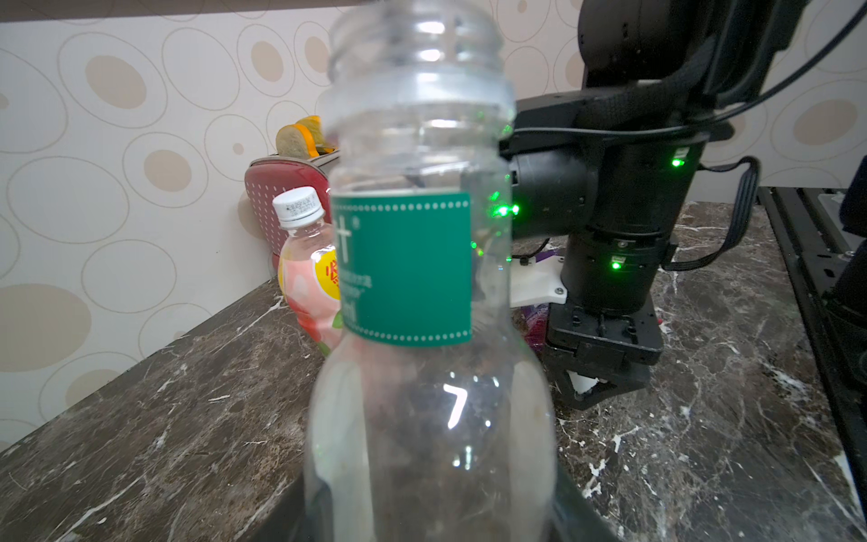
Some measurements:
Determine the 3D coordinates of the pink bottle in the camera frame, defined as x right, y down, z forward, and express them in cm.
=> (-8.5, 0.8, 21.4)
